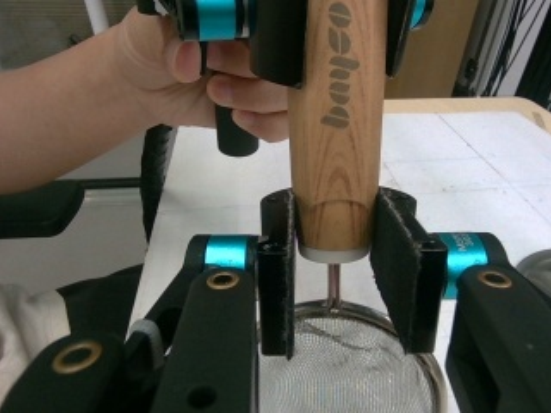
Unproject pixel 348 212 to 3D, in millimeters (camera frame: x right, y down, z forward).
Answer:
(17, 1, 83)

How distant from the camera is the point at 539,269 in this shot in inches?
11.54

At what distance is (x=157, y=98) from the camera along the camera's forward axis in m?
0.22

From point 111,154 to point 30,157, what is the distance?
5.254 feet

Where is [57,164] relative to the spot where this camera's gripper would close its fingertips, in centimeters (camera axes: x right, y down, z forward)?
(-17.6, -3.8, 17.4)

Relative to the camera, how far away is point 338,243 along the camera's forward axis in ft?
0.28

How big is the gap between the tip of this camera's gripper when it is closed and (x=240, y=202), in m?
0.27

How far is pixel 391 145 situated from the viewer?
471 mm

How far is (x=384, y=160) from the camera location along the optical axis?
0.44 m

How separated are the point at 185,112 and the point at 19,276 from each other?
48.48 inches

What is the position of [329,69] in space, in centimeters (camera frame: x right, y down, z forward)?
(1.1, -2.8, 7.6)

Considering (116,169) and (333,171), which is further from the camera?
(116,169)

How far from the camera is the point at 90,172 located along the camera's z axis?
5.366ft

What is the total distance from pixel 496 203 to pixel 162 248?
32.9 cm

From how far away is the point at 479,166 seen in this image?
0.43m

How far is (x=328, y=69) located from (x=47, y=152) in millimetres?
263

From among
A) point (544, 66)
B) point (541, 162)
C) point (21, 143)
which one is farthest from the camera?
point (544, 66)

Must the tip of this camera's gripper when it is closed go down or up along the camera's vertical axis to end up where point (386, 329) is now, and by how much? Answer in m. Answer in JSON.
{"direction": "down", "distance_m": 0.023}

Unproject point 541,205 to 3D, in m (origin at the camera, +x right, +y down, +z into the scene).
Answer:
(0.274, -0.001, 0.369)

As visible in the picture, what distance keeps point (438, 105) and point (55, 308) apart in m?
0.60

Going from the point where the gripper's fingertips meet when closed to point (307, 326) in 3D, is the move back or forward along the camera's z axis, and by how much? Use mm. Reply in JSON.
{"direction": "back", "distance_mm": 19}

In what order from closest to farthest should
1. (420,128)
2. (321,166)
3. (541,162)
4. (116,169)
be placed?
1. (321,166)
2. (541,162)
3. (420,128)
4. (116,169)

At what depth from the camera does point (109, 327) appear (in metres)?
0.37

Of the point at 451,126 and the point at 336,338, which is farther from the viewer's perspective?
the point at 451,126

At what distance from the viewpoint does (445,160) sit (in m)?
0.44

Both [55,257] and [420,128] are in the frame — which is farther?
[55,257]

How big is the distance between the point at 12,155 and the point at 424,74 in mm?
1883
